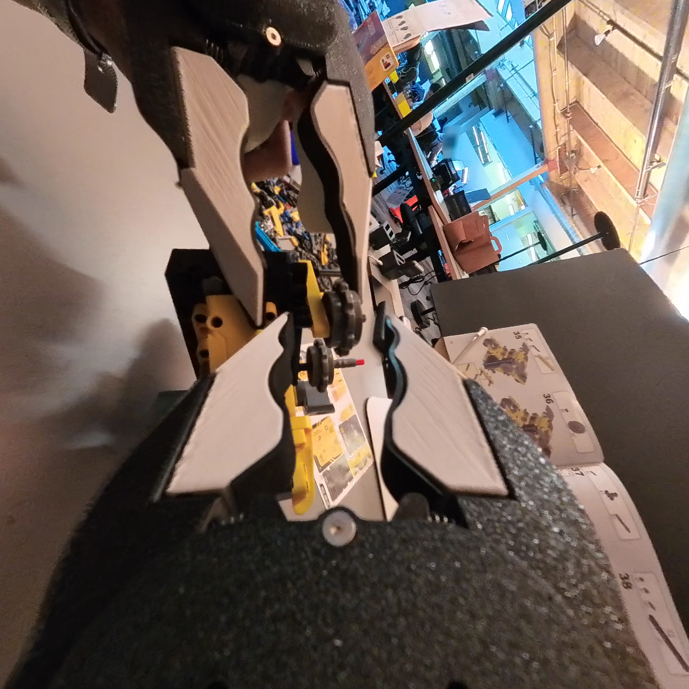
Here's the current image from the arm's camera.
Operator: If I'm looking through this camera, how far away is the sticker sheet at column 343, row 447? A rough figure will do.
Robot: 377 mm.
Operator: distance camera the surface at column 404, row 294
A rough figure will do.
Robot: 3437 mm.
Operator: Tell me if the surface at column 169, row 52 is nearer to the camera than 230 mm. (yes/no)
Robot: Yes.
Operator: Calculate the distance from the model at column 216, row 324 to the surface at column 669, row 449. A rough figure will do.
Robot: 452 mm.
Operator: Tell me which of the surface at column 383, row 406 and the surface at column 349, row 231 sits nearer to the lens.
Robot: The surface at column 349, row 231.
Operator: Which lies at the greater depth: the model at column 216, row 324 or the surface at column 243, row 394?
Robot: The model at column 216, row 324.
